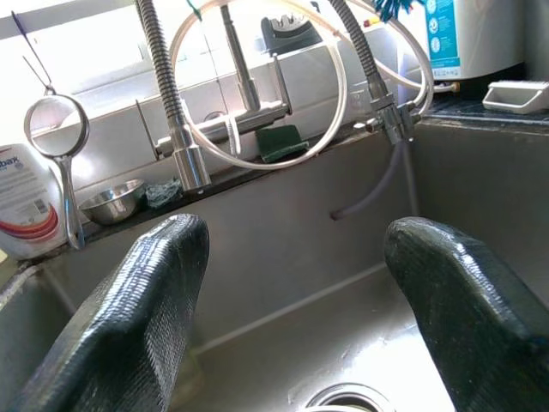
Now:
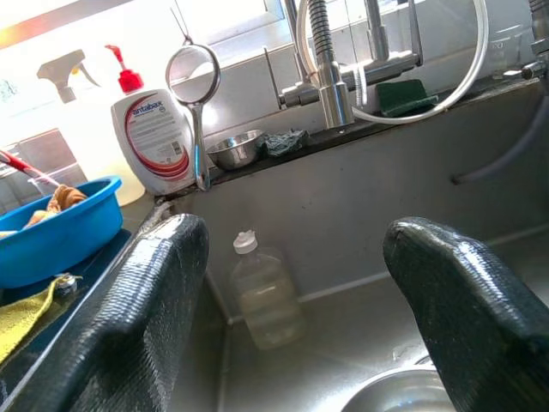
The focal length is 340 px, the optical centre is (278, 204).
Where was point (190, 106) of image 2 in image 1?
[56, 160]
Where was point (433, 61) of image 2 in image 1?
[305, 108]
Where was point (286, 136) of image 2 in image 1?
[168, 185]
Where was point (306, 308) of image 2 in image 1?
[206, 359]
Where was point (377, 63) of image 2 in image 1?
[249, 113]
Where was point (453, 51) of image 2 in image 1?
[320, 99]
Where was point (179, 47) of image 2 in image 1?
[40, 97]
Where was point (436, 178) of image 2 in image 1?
[317, 215]
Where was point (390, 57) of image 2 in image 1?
[262, 108]
